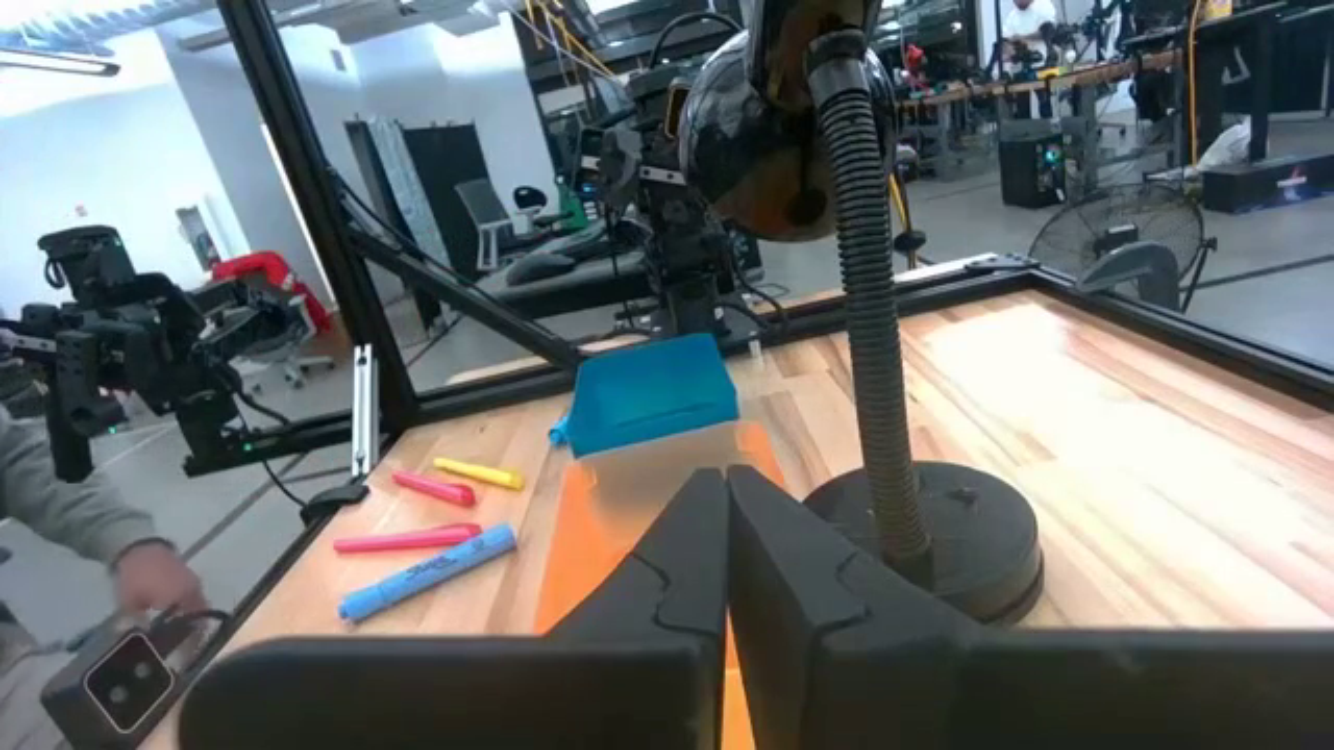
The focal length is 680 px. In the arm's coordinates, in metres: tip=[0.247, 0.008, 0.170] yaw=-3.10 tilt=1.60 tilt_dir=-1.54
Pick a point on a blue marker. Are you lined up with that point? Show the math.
Blue marker: at (488, 544)
Going straight down, the gripper lands: below the picture
Offset right in the picture ~ -0.174 m
Offset up in the picture ~ 0.315 m
Picture right, in the arm's axes = (cos(yaw), sin(yaw)) = (cos(-3.10), sin(-3.10)) = (-0.999, -0.042)
Picture up, in the arm's axes = (-sin(yaw), cos(yaw)) = (0.042, -0.999)
Move = offset right * picture right + offset up * picture up = -0.174 * (-0.999, -0.042) + 0.315 * (0.042, -0.999) = (0.187, -0.307) m
Goal = tip + move = (0.247, 0.008) + (0.187, -0.307) = (0.434, -0.299) m
Distance to move = sqrt(0.187**2 + (-0.307)**2) = 0.359 m
Lined up (within 0.02 m)? 0.359 >= 0.02, so no
